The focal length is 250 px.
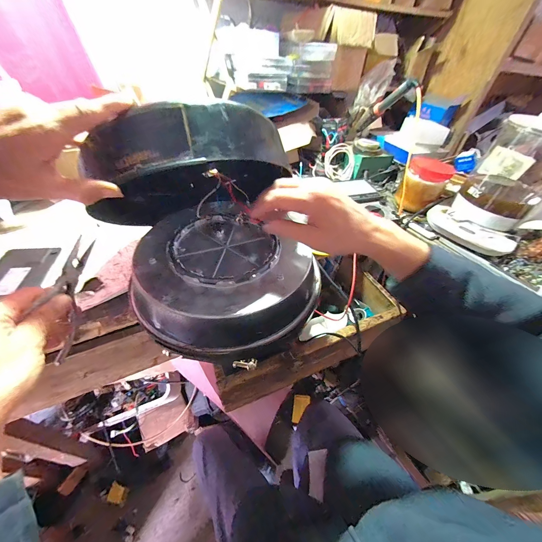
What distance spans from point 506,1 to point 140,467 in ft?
5.853

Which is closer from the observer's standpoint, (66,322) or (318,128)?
(66,322)

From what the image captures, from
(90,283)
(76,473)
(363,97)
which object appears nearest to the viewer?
(90,283)

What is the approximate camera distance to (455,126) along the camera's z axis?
0.869 metres

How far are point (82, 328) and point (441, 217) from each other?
701mm

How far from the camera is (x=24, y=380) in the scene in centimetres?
20.1

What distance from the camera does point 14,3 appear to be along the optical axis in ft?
1.558

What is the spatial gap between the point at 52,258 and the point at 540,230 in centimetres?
93.5

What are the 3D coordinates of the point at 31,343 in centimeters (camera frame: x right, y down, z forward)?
(-20.9, 6.3, 21.5)

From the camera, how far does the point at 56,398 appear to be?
0.452 metres

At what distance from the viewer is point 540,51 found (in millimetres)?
842

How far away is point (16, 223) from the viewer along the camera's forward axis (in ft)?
1.651

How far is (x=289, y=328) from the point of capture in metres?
0.337

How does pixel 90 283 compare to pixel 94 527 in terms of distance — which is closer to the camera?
pixel 90 283

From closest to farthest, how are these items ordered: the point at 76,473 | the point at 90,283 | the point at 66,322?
the point at 66,322, the point at 90,283, the point at 76,473

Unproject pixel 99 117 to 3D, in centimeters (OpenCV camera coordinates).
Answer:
(-16.4, -14.7, 23.5)

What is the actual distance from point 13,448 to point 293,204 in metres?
0.920

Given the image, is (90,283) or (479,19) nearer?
(90,283)

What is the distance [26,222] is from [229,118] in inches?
21.15

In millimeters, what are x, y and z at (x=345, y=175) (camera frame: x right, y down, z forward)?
(210, -271, 697)

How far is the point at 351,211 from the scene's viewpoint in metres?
0.274

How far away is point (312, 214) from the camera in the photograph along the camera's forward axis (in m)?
0.276

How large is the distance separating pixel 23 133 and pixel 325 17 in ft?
2.254
